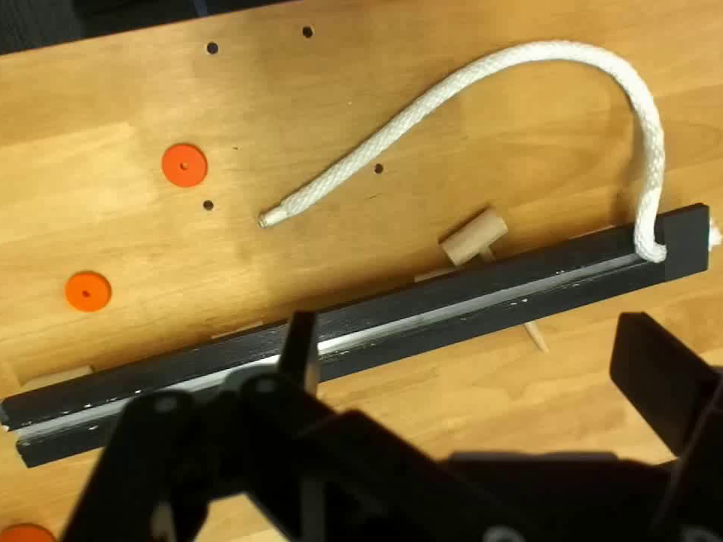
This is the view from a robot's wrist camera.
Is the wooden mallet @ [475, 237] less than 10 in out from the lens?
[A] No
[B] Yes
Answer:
[A] No
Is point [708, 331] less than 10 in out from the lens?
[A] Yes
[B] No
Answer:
[B] No
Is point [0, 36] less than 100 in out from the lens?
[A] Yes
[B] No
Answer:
[A] Yes
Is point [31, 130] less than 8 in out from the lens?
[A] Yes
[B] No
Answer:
[B] No
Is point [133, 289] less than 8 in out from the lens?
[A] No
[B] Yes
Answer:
[A] No
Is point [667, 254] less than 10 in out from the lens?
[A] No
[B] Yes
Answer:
[A] No
